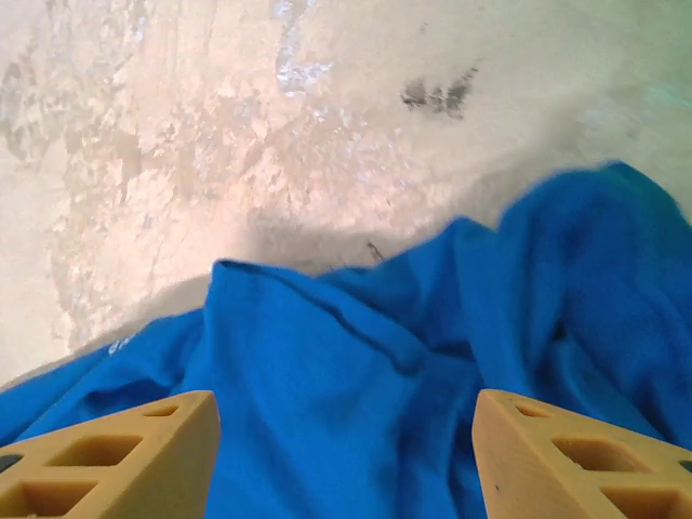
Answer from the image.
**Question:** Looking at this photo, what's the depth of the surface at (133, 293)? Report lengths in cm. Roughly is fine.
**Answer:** Close to 28 centimetres.

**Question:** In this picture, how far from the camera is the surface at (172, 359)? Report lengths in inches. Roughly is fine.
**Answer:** About 9 inches from the camera.

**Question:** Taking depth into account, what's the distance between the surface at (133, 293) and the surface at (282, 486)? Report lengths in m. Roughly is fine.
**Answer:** About 0.16 metres.

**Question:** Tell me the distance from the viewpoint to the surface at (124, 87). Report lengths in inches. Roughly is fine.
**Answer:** About 11 inches from the camera.

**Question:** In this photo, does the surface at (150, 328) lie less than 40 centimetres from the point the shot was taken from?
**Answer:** Yes

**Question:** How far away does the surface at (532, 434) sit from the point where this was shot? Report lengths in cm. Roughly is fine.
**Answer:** Maybe 7 centimetres.

